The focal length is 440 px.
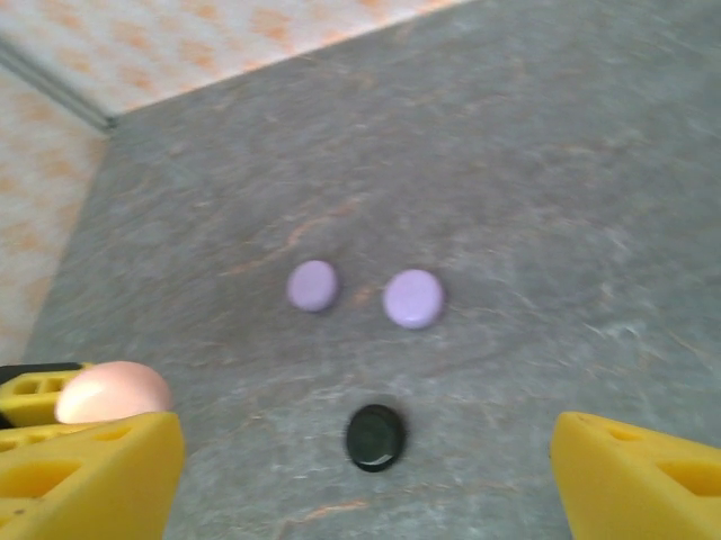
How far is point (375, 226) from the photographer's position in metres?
0.423

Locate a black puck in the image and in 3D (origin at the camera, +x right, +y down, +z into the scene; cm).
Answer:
(374,437), at (0.7, 12.8, 32.8)

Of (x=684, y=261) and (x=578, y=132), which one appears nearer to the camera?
(x=684, y=261)

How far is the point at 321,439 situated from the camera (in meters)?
0.366

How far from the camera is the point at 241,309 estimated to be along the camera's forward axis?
1.514 feet

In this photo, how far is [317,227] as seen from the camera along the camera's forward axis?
45.7 cm

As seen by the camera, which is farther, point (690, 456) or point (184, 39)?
point (184, 39)

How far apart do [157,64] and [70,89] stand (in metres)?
0.202

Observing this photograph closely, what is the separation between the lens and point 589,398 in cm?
28.9

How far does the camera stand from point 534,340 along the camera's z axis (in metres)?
0.319

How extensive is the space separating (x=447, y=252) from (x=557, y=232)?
0.088 metres

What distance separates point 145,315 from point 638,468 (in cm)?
55.8

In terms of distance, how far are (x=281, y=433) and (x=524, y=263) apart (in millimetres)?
251

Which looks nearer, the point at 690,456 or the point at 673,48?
the point at 690,456

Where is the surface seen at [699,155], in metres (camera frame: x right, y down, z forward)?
(0.241, -0.080, 0.315)

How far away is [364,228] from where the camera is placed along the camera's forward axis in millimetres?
428

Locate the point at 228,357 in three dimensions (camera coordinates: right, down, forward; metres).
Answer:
(-0.139, 0.092, 0.446)

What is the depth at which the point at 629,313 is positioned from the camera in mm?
297
